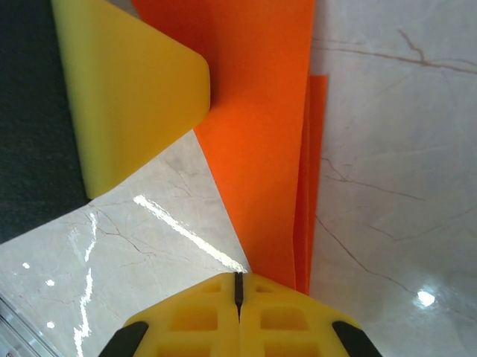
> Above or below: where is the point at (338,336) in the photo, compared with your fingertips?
below
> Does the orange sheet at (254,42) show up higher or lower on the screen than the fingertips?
higher
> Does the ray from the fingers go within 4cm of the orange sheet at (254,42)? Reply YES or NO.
NO
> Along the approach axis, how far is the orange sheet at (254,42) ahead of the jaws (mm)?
7
